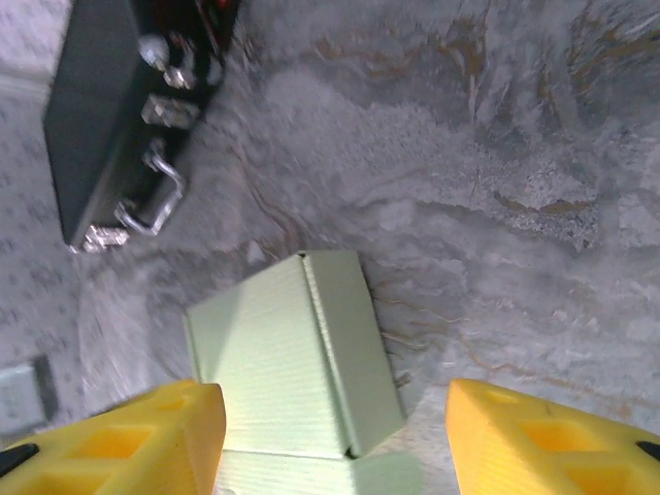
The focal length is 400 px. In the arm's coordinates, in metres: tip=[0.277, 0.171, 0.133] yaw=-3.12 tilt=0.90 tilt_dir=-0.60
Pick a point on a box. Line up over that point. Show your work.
Box: at (290, 342)
Where the gripper would land: (526, 333)
Offset right in the picture ≈ -0.101 m
Offset up in the picture ≈ -0.010 m
Picture right, in the arm's axes = (cos(yaw), sin(yaw)) = (cos(-3.12), sin(-3.12)) = (-1.000, -0.022)
Picture up, in the arm's axes = (-sin(yaw), cos(yaw)) = (0.022, -1.000)
Move = offset right × picture right + offset up × picture up = -0.101 × (-1.000, -0.022) + (-0.010) × (0.022, -1.000) = (0.101, 0.012) m
Goal = tip + move = (0.277, 0.171) + (0.101, 0.012) = (0.378, 0.183) m
Length of the move = √(0.101² + 0.012²) = 0.102 m
Lined up before moving (within 0.02 m)? 0.102 ≥ 0.02, so no
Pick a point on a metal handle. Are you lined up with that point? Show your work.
Metal handle: at (152, 159)
Where the gripper would land: (526, 333)
Offset right in the picture ≈ -0.309 m
Offset up in the picture ≈ 0.131 m
Picture right, in the arm's axes = (cos(yaw), sin(yaw)) = (cos(-3.12), sin(-3.12)) = (-1.000, -0.022)
Picture up, in the arm's axes = (-sin(yaw), cos(yaw)) = (0.022, -1.000)
Move = offset right × picture right + offset up × picture up = -0.309 × (-1.000, -0.022) + 0.131 × (0.022, -1.000) = (0.312, -0.124) m
Goal = tip + move = (0.277, 0.171) + (0.312, -0.124) = (0.589, 0.047) m
Length of the move = √(0.312² + (-0.124)²) = 0.336 m
Lined up (within 0.02 m)? 0.336 ≥ 0.02, so no
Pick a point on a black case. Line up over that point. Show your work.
Black case: at (140, 66)
Where the gripper would land: (526, 333)
Offset right in the picture ≈ -0.239 m
Offset up in the picture ≈ 0.180 m
Picture right, in the arm's axes = (cos(yaw), sin(yaw)) = (cos(-3.12), sin(-3.12)) = (-1.000, -0.022)
Picture up, in the arm's axes = (-sin(yaw), cos(yaw)) = (0.022, -1.000)
Move = offset right × picture right + offset up × picture up = -0.239 × (-1.000, -0.022) + 0.180 × (0.022, -1.000) = (0.243, -0.175) m
Goal = tip + move = (0.277, 0.171) + (0.243, -0.175) = (0.520, -0.004) m
Length of the move = √(0.243² + (-0.175)²) = 0.299 m
Lined up before moving (within 0.02 m)? 0.299 ≥ 0.02, so no
